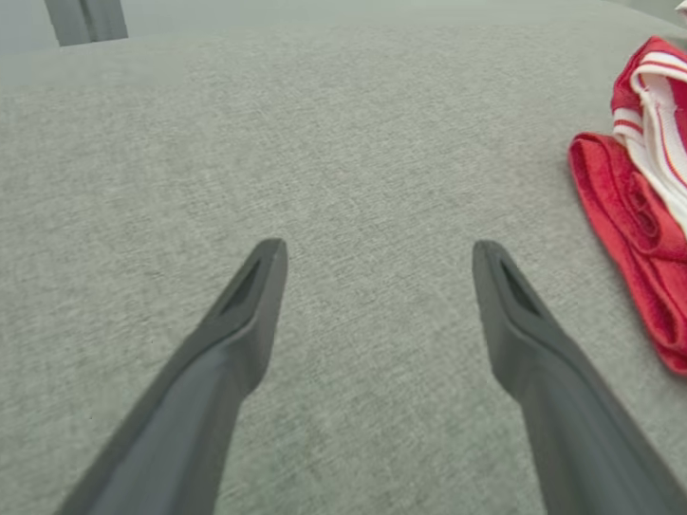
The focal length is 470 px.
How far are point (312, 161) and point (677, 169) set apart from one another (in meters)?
0.15

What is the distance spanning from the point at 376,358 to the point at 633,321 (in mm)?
93

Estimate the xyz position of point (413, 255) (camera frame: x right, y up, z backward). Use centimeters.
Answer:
(2.5, 0.1, -16.3)

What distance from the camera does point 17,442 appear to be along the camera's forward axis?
11.5 cm

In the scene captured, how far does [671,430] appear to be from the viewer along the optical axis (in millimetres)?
132

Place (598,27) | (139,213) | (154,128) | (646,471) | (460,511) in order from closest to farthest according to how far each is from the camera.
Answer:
(646,471) → (460,511) → (139,213) → (154,128) → (598,27)

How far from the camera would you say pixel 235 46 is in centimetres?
27.5

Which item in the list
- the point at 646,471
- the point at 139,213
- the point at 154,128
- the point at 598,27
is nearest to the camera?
the point at 646,471

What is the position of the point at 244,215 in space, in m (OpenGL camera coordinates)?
(-0.036, 0.016, -0.170)

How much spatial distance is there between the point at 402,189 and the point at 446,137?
0.05m

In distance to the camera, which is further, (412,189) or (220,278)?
(412,189)

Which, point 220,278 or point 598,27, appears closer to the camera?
point 220,278

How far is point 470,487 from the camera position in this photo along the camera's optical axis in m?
0.12

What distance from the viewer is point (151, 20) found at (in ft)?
1.80

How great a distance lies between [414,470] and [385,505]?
0.01 meters

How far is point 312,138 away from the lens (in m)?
0.21

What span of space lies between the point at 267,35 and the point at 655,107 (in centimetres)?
22.9

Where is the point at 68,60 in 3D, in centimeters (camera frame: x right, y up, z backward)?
(-15.3, 11.1, -25.4)

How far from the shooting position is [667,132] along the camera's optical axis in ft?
0.60

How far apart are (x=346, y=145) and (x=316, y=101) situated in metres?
0.04

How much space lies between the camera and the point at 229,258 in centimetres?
15.7

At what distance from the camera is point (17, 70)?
0.24 metres

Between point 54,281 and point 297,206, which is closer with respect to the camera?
point 54,281
